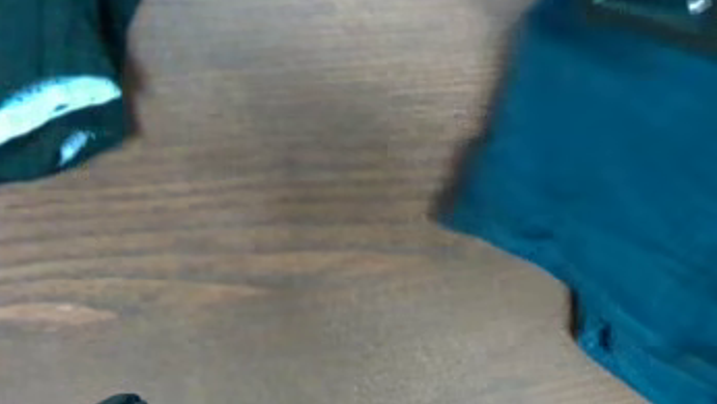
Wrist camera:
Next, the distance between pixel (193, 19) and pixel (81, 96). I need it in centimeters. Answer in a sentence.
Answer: The straight-line distance between pixel (193, 19) and pixel (81, 96) is 10 cm.
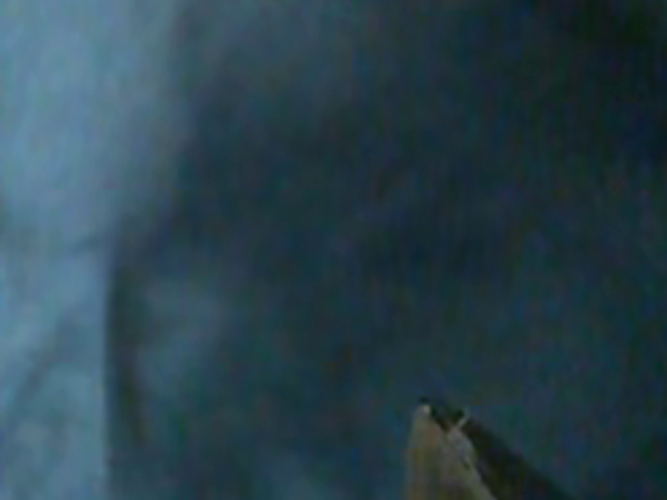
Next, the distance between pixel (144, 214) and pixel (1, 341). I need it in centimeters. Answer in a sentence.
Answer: The straight-line distance between pixel (144, 214) and pixel (1, 341) is 4 cm.
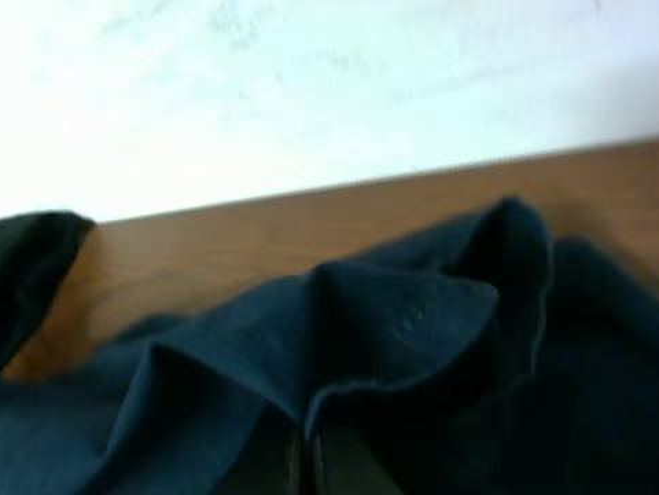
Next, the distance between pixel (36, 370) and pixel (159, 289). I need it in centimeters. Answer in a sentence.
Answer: The straight-line distance between pixel (36, 370) and pixel (159, 289) is 13 cm.
